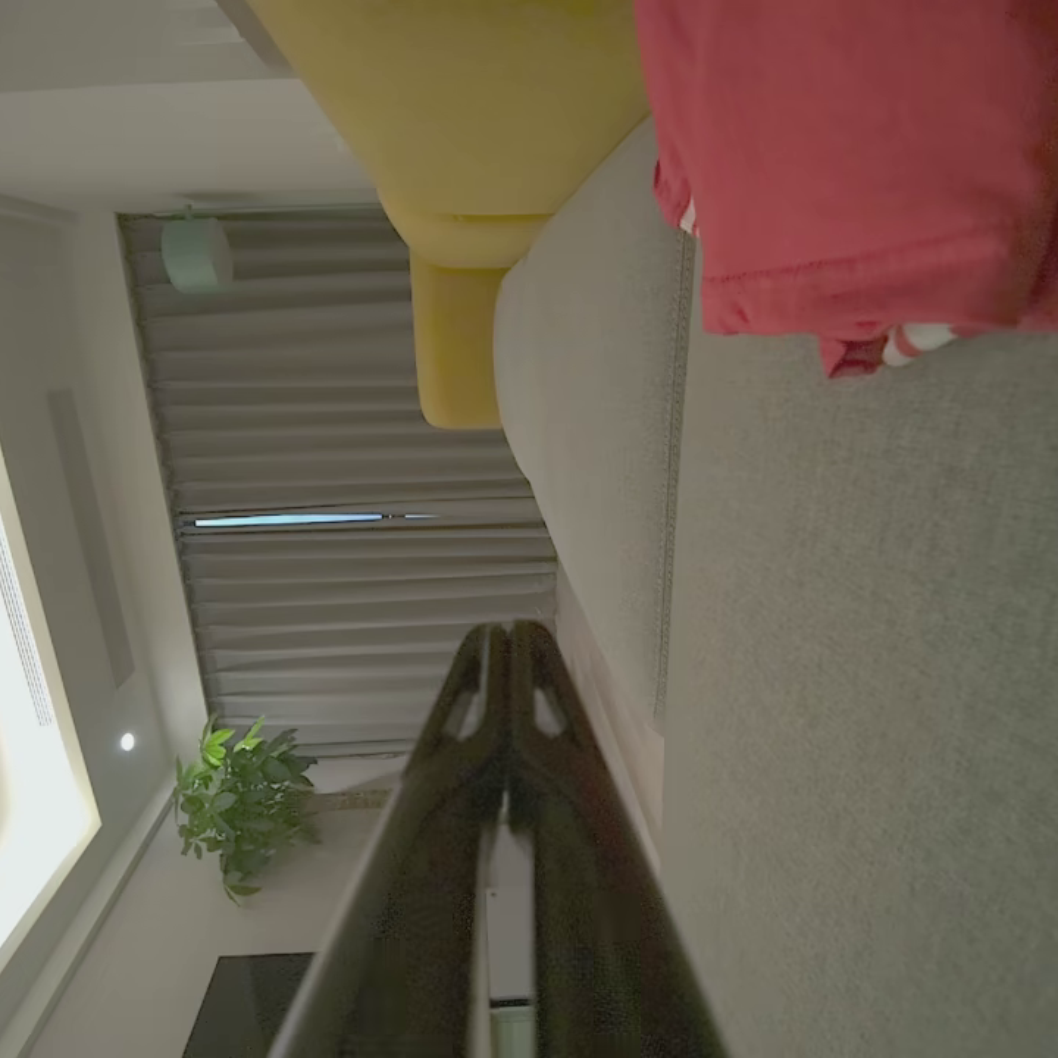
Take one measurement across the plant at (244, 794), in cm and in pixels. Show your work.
Physical size ~ 72.7 cm
Endpoints: (241, 738), (250, 893)
Apparent size = sqrt((250 - 241)**2 + (893 - 738)**2) = 155 px
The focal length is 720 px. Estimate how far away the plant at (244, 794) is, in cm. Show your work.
Distance = focal length * physical size / apparent size = 720 * 72.7 / 155 = 337.7 cm
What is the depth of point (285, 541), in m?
3.854
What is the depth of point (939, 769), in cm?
17.1
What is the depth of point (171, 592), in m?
3.859
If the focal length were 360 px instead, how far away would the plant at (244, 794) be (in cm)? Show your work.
Distance = focal length * physical size / apparent size = 360 * 72.7 / 155 = 168.9 cm
